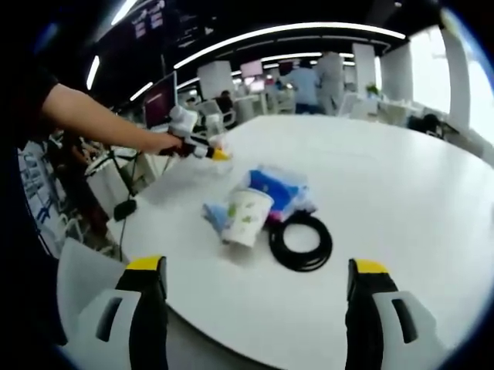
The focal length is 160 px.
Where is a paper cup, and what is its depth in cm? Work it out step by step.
Pixel: (249, 208)
Opposite edges: (238, 242), (255, 190)
Size in the image = sqrt((255 - 238)^2 + (242 - 190)^2) = 55 px
True size: about 8.1 cm
Depth = focal length * true size / size in the image = 160 * 8.1 / 55 = 23.6 cm
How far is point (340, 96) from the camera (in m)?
2.008
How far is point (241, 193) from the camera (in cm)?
25.3
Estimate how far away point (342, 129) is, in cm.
67.6
